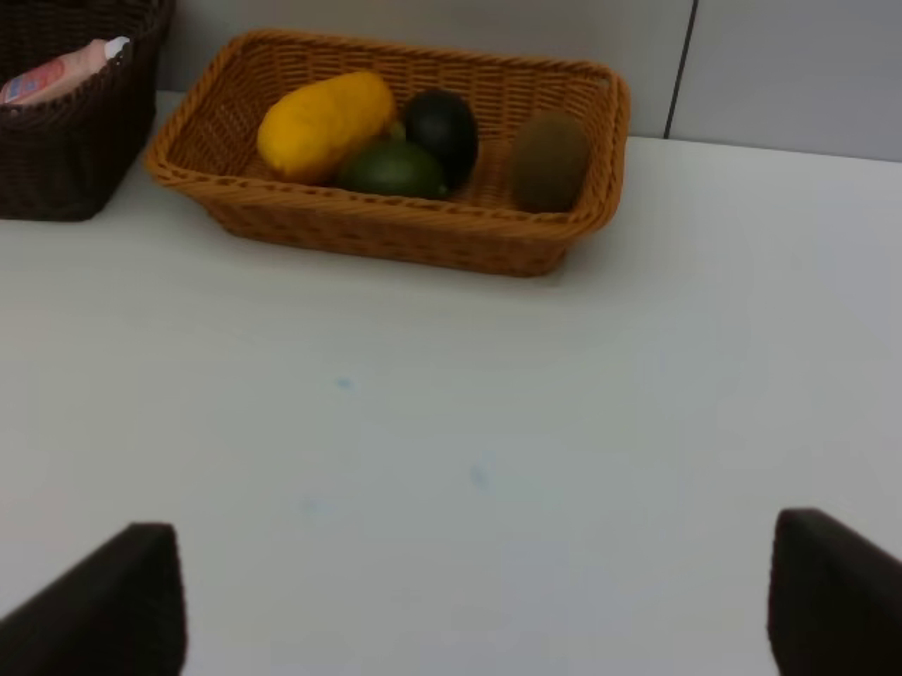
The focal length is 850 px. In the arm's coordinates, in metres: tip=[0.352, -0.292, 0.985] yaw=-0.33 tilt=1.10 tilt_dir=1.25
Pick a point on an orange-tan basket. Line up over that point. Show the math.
Orange-tan basket: pixel (408, 234)
Going straight down, the gripper lands: below the image
Gap right in the image ≈ -0.035 m
Gap up in the image ≈ 0.342 m
Image right, in the arm's axes = (cos(yaw), sin(yaw)) = (cos(-0.33), sin(-0.33)) = (0.946, -0.324)
Image up, in the arm's axes = (-sin(yaw), cos(yaw)) = (0.324, 0.946)
Move = gap right × image right + gap up × image up = -0.035 × (0.946, -0.324) + 0.342 × (0.324, 0.946) = (0.078, 0.335) m
Goal = tip + move = (0.352, -0.292) + (0.078, 0.335) = (0.430, 0.043) m
Distance to move = √(0.078² + 0.335²) = 0.344 m
Lined up to begin with (within 0.02 m)? 0.344 ≥ 0.02, so no
